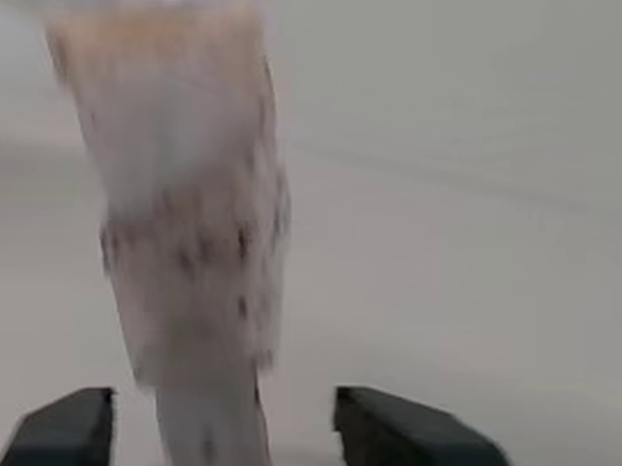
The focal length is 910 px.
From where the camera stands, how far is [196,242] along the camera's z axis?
0.077 meters

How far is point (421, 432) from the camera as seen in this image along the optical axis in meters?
0.085

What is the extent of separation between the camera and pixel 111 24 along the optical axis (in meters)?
0.075

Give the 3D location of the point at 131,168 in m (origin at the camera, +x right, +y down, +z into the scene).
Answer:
(-0.015, -0.006, 0.077)

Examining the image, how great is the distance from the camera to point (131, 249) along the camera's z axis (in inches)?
3.07

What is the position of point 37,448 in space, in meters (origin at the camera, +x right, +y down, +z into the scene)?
(-0.023, 0.019, 0.074)

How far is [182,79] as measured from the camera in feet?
0.246

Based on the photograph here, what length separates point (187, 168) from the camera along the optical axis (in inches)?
2.99

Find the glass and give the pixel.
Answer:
(189, 306)

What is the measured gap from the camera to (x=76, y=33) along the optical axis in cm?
7.5

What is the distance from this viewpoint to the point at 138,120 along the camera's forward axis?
0.076 m
